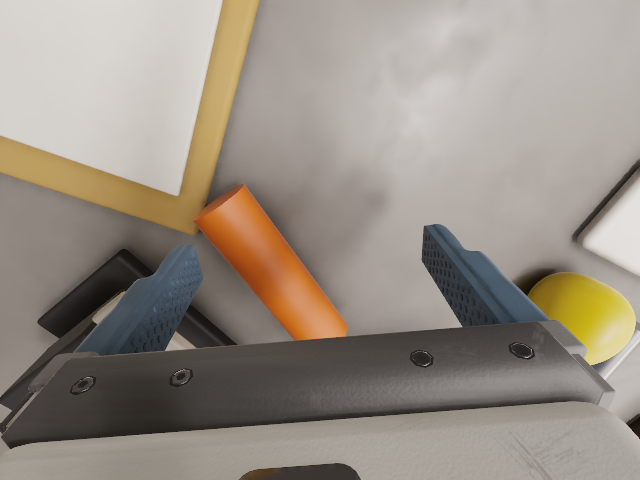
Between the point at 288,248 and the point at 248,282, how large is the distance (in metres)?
0.032

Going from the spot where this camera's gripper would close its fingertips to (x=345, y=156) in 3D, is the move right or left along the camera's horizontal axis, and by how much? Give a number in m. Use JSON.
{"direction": "right", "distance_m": 0.020}

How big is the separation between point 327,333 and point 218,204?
10.6 cm

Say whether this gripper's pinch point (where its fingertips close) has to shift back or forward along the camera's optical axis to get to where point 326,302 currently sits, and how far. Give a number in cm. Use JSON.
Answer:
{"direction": "forward", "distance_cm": 5.4}

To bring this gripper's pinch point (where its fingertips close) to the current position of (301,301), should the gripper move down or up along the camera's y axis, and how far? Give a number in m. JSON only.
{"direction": "down", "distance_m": 0.032}

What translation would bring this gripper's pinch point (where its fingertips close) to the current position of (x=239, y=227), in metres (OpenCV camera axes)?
(-0.039, -0.013, 0.015)

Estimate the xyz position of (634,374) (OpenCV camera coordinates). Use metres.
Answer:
(0.273, 0.117, 0.285)

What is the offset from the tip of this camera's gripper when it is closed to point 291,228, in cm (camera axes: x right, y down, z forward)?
(-1.4, -1.4, 5.4)

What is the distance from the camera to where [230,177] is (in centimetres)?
20.2

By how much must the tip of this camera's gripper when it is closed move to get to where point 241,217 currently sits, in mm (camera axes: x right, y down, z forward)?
(-38, -18, 16)

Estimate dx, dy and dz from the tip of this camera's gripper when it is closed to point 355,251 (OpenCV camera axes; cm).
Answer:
(2.9, 0.2, 6.2)

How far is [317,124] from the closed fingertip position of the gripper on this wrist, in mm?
77

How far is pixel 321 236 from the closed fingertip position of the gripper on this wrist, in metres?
0.058

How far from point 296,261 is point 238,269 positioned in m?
0.035

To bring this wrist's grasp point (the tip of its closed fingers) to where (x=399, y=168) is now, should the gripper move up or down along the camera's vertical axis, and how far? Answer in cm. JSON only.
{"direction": "up", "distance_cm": 5.0}

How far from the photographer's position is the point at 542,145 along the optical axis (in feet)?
0.650

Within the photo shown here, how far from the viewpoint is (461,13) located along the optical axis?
0.168m

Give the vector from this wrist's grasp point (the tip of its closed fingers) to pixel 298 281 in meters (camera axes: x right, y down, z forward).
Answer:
(-0.008, 0.019, 0.037)

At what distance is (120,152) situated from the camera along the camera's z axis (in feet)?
0.597

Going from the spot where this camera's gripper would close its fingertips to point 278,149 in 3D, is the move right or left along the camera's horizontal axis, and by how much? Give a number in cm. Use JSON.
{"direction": "left", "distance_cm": 2.0}
